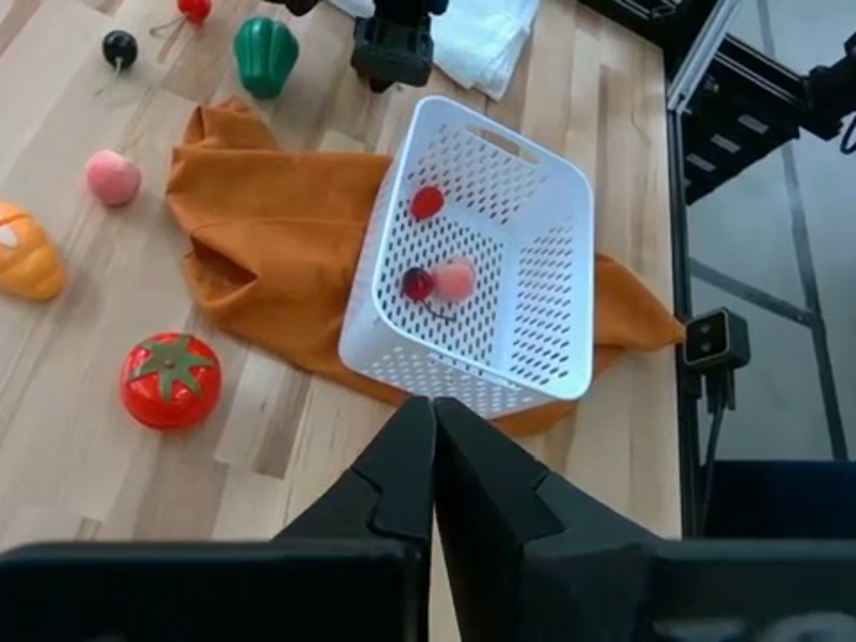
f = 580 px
Q1. If the photo were rotated 360 degrees, which side would the tomato at column 173, row 373 end up on, left or right?
A1. left

Q2. After a quarter turn clockwise of the image, which of the green pepper at column 264, row 41 or the tomato at column 173, row 373 lies closer to the right edge?
A2. the green pepper

